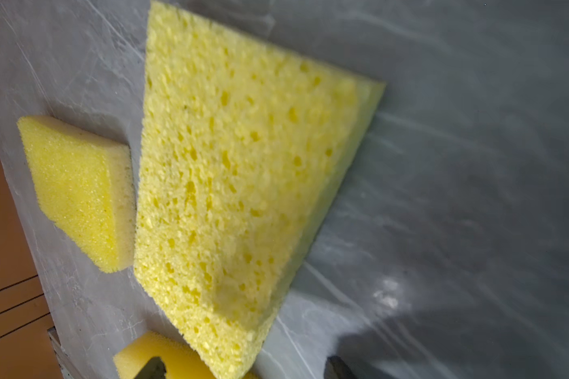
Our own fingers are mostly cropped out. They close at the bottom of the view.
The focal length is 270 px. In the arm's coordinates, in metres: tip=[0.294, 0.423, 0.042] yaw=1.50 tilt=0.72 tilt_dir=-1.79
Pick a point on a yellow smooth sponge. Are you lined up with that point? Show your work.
Yellow smooth sponge: at (257, 119)
Spot straight below the gripper: (264, 346)
Error right in the image ≈ 0.001 m
Error up in the image ≈ 0.077 m
Image right, in the arm's axes = (cos(yaw), sin(yaw)) = (cos(1.50), sin(1.50)) = (0.071, 0.997)
Image up, in the arm's axes = (-sin(yaw), cos(yaw)) = (-0.997, 0.071)
Move = error right × image right + error up × image up = 0.001 × (0.071, 0.997) + 0.077 × (-0.997, 0.071) = (-0.077, 0.006) m
Goal = tip + move = (0.294, 0.423) + (-0.077, 0.006) = (0.217, 0.429) m
Distance to move = √((-0.077)² + 0.006²) = 0.077 m
Lined up (within 0.02 m)? 0.077 ≥ 0.02, so no
